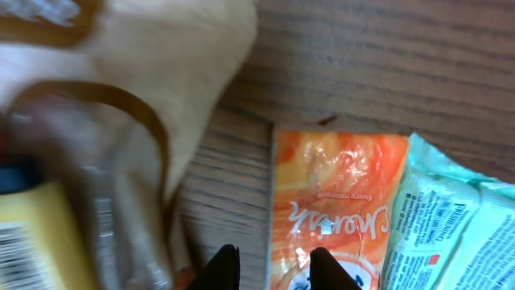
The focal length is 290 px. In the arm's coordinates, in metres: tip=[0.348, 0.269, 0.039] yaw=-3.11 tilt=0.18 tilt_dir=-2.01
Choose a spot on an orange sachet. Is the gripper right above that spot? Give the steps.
Orange sachet: pixel (337, 210)
Going straight down, the gripper lands at: (273, 227)
Gap right in the picture ~ 0.026 m
Gap up in the picture ~ 0.007 m
Picture right, in the arm's axes = (cos(yaw), sin(yaw)) = (cos(-3.11), sin(-3.11)) = (-1.000, -0.032)
Picture up, in the arm's axes = (-sin(yaw), cos(yaw)) = (0.032, -1.000)
Move = gap right * picture right + gap up * picture up = 0.026 * (-1.000, -0.032) + 0.007 * (0.032, -1.000) = (-0.026, -0.008) m
Goal = tip + move = (0.348, 0.269) + (-0.026, -0.008) = (0.322, 0.261) m
Length of the move = sqrt((-0.026)**2 + (-0.008)**2) = 0.027 m
Lined up (within 0.02 m)? 0.027 >= 0.02, so no
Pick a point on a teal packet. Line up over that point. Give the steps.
Teal packet: pixel (474, 236)
Going straight down, the gripper lands at: (273, 227)
Gap right in the picture ~ 0.083 m
Gap up in the picture ~ -0.004 m
Picture right, in the arm's axes = (cos(yaw), sin(yaw)) = (cos(-3.11), sin(-3.11)) = (-1.000, -0.032)
Picture up, in the arm's axes = (-sin(yaw), cos(yaw)) = (0.032, -1.000)
Move = gap right * picture right + gap up * picture up = 0.083 * (-1.000, -0.032) + (-0.004) * (0.032, -1.000) = (-0.083, 0.001) m
Goal = tip + move = (0.348, 0.269) + (-0.083, 0.001) = (0.265, 0.270) m
Length of the move = sqrt((-0.083)**2 + 0.001**2) = 0.083 m
Already lined up (within 0.02 m)? 0.083 >= 0.02, so no
